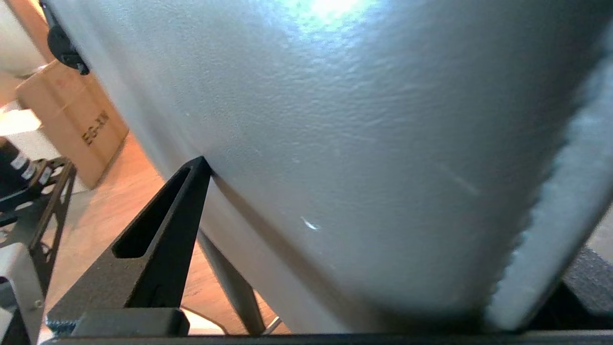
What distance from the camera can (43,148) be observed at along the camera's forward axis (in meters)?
1.11

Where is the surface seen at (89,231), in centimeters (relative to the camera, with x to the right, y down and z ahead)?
(-79.8, 19.6, 109.4)

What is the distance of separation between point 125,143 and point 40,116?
1.509ft

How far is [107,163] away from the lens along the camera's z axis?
1.40m

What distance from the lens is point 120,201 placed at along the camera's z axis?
1.20 meters

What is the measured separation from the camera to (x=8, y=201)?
44.7cm

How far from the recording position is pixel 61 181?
50.6 centimetres

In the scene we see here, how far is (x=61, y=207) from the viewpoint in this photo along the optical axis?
489mm

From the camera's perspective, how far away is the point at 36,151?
1118 millimetres

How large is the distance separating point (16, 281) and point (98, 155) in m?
1.16

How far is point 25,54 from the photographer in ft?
4.61

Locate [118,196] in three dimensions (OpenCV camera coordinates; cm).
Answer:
(-77.9, 7.9, 123.1)

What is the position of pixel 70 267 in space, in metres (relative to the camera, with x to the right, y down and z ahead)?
(-0.775, 0.291, 0.978)

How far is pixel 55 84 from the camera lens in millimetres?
1156
